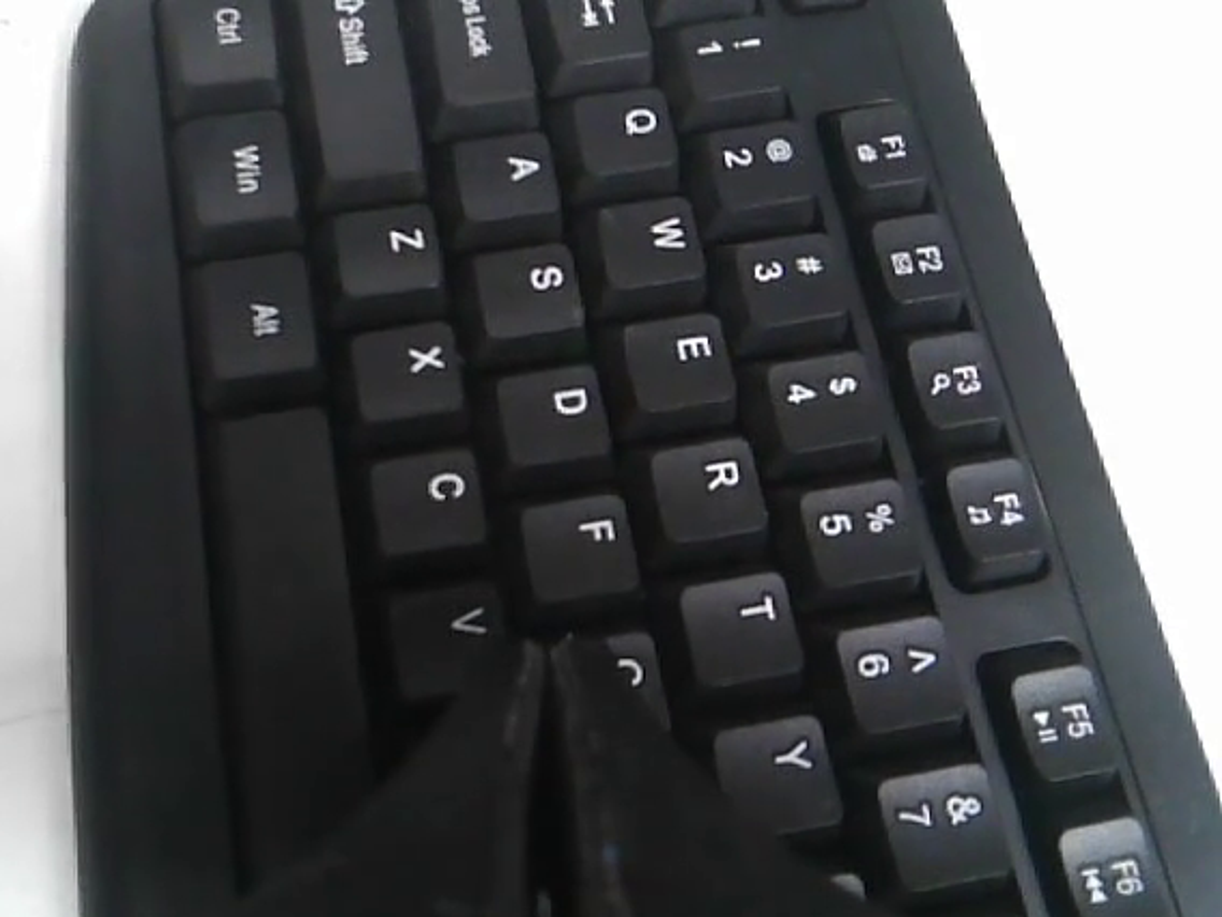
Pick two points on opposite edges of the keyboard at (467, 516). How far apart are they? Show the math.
Real span ~ 14.7 cm
Endpoints: (69, 516), (1117, 516)
Span in the image = 1117 - 69 = 1048 px
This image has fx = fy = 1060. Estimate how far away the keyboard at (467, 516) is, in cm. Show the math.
Distance from the camera = focal length * real span / span in the image = 1060 * 14.7 / 1048 = 14.9 cm
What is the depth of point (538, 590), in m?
0.14
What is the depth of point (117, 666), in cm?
14.1
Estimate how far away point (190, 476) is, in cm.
14.7
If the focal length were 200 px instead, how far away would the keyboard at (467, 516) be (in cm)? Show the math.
Distance from the camera = focal length * real span / span in the image = 200 * 14.7 / 1048 = 2.8 cm
